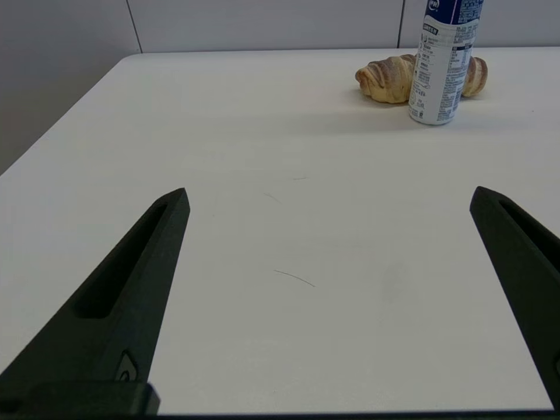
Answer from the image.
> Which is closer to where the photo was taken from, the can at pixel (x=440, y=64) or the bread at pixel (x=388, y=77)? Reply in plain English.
For the can at pixel (x=440, y=64) versus the bread at pixel (x=388, y=77), closer to the camera is the can.
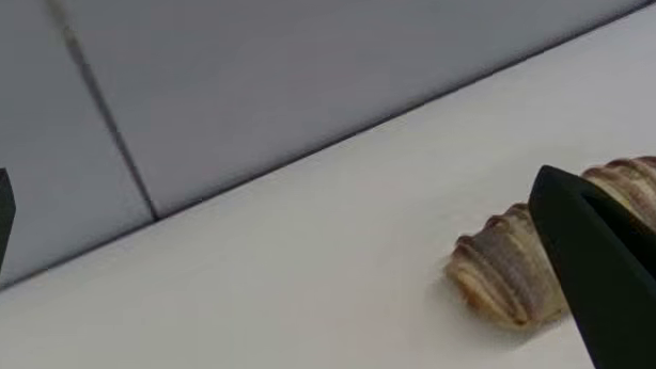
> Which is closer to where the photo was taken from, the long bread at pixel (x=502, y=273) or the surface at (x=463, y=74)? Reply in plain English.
For the long bread at pixel (x=502, y=273) versus the surface at (x=463, y=74), closer to the camera is the long bread at pixel (x=502, y=273).
